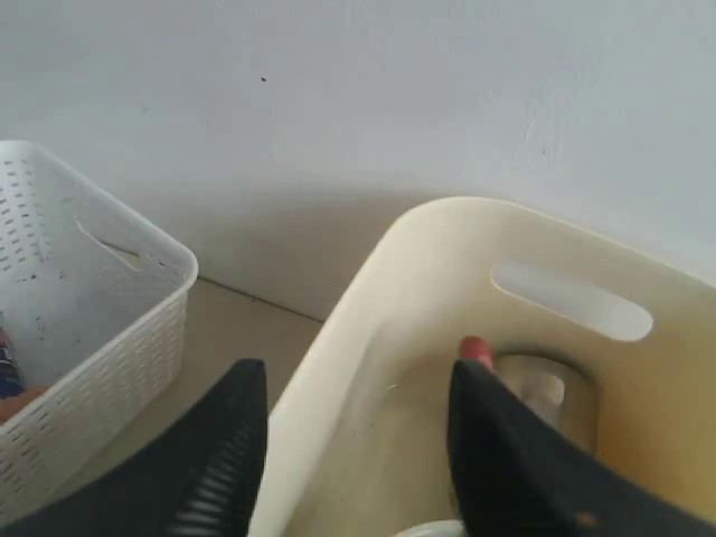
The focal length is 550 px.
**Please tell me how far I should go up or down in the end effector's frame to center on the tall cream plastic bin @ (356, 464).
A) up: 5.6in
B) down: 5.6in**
B)

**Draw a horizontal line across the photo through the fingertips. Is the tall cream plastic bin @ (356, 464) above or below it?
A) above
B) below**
B)

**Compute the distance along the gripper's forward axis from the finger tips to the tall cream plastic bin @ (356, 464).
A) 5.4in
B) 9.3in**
A)

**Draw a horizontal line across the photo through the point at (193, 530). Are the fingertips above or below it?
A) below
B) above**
B)

